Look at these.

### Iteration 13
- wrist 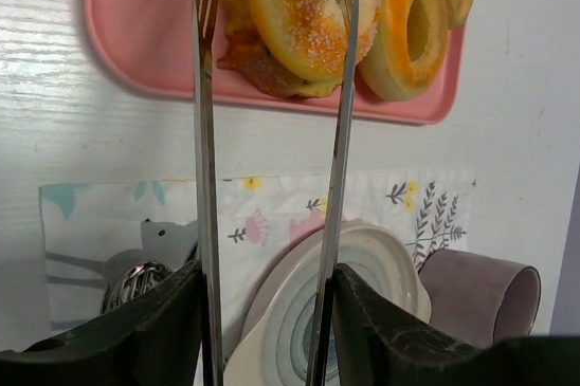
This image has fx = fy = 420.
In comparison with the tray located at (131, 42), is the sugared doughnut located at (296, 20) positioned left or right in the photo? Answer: Right.

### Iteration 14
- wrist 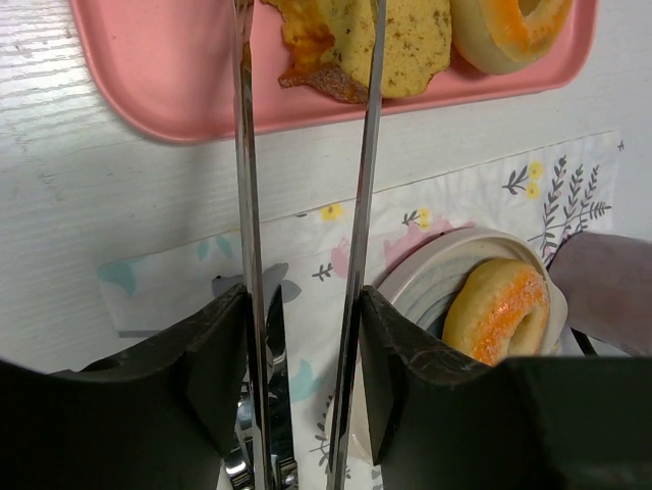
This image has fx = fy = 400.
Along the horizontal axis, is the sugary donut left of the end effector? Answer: Nope.
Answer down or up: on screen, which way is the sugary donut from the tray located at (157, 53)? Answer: Down.
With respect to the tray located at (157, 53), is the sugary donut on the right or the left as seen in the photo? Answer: Right.
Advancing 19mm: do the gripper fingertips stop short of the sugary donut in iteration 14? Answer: Yep.
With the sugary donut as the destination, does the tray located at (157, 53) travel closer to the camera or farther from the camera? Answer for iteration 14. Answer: Farther.
